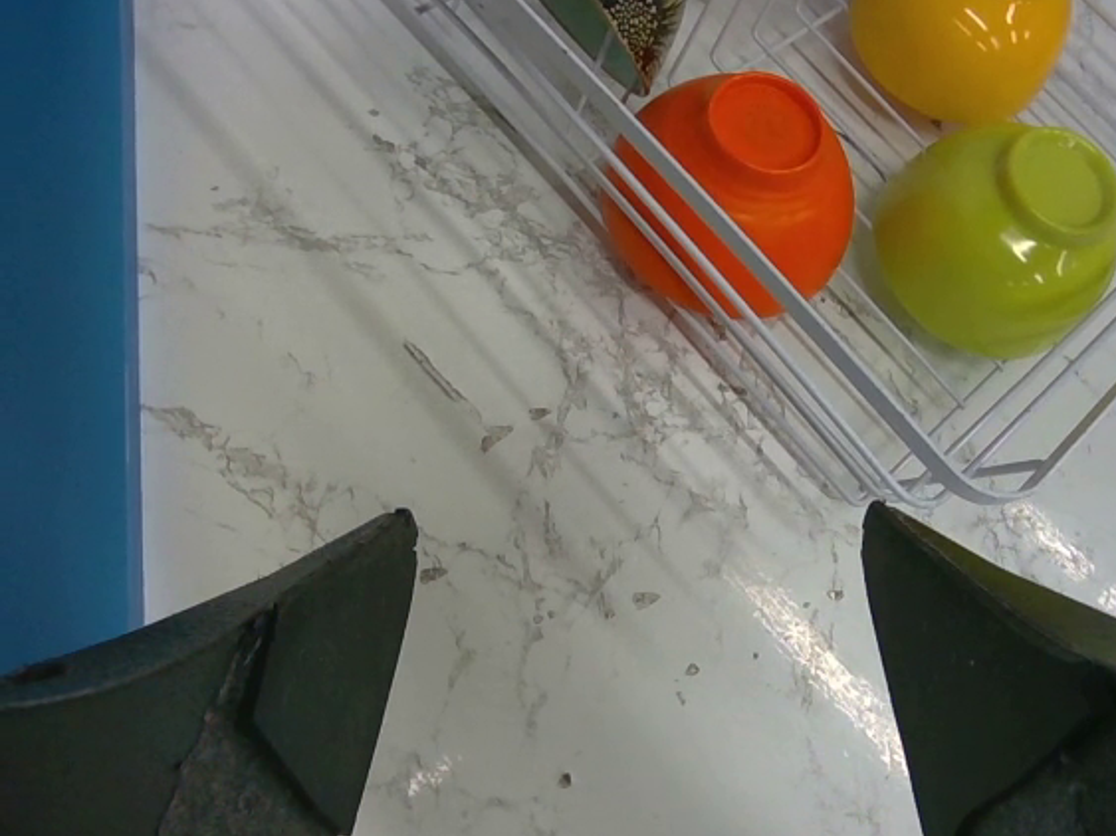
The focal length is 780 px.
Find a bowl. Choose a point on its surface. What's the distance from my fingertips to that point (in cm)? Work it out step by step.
Where the fingertips would meet: pixel (636, 528), depth ≈ 14.9 cm
Bowl: pixel (998, 230), depth ≈ 32.3 cm
Ahead = object depth - fingertip depth = 32.3 - 14.9 = 17.4 cm
Right of the fingertips ≈ 14.9 cm
Down from the fingertips ≈ -10.2 cm
Distance = √(ahead² + right² + down²) = √(17.4² + 14.9² + (-10.2)²) = 25.1 cm
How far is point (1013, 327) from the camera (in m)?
0.337
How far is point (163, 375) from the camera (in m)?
0.313
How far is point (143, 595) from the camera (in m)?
0.288
